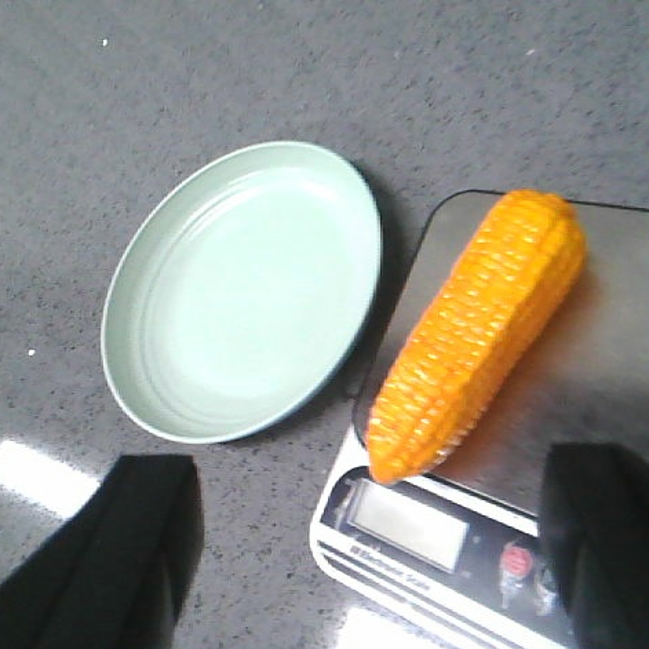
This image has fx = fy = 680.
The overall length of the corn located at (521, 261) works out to 137 millimeters.
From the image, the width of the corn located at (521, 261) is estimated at 42 millimeters.
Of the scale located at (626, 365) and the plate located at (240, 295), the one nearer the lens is the scale.
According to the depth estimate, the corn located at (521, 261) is 269 millimeters from the camera.
